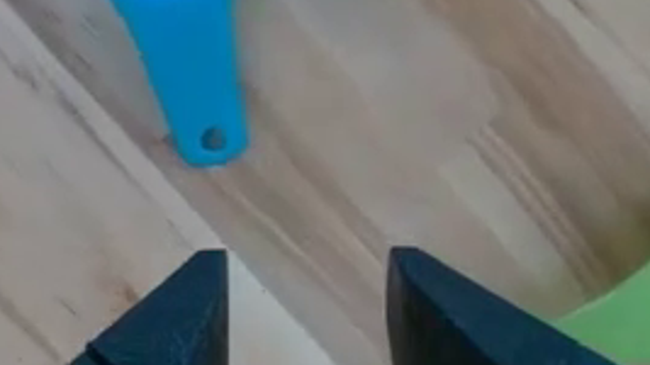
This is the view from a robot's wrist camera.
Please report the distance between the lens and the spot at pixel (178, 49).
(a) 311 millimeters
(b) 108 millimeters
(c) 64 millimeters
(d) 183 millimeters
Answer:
a
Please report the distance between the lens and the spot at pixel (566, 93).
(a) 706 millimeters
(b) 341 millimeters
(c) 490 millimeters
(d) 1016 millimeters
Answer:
b
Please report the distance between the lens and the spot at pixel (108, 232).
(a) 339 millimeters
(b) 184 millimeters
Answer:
a
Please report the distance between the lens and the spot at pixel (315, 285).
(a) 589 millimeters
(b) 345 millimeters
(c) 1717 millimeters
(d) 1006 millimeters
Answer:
b
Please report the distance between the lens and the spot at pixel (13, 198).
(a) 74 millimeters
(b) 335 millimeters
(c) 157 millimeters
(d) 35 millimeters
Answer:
b
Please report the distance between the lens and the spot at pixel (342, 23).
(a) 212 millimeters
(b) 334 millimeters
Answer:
b
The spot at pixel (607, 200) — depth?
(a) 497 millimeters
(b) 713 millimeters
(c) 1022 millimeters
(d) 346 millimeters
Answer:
d
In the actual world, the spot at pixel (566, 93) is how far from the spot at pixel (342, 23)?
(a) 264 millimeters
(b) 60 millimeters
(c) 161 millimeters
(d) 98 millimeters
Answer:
d
